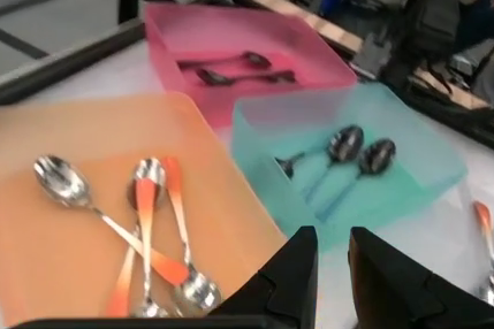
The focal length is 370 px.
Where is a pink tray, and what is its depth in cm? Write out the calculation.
Position in the image: (194, 31)
Edges: (152, 63), (353, 75)
Apparent span = √((353 − 152)² + (75 − 63)²) = 201 px
True span ≈ 27.3 cm
Distance from the camera = focal length × true span / apparent span = 370 × 27.3 / 201 = 50.3 cm
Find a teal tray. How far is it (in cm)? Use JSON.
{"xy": [286, 124], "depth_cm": 47.3}
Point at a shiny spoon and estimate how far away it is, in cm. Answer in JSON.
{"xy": [62, 182], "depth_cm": 31.8}
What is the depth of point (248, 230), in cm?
34.1
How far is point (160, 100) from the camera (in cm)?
36.9
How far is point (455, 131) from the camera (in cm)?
66.0
